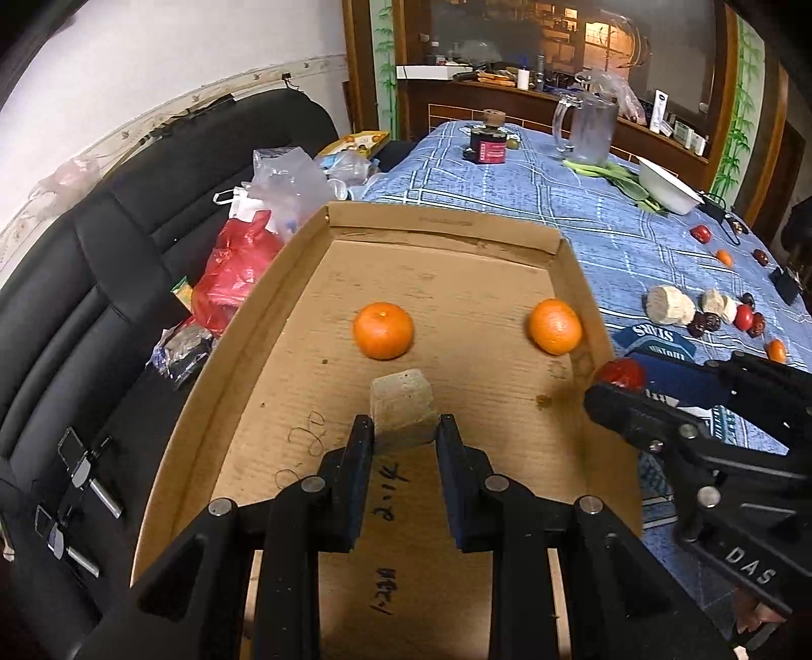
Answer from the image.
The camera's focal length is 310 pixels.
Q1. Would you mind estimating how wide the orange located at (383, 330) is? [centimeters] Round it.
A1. about 3 cm

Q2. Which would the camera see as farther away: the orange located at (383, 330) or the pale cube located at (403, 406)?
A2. the orange

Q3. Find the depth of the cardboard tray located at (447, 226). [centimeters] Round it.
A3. about 24 cm

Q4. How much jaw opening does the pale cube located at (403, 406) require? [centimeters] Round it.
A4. about 2 cm

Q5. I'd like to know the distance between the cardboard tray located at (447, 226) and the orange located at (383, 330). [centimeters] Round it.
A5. about 13 cm

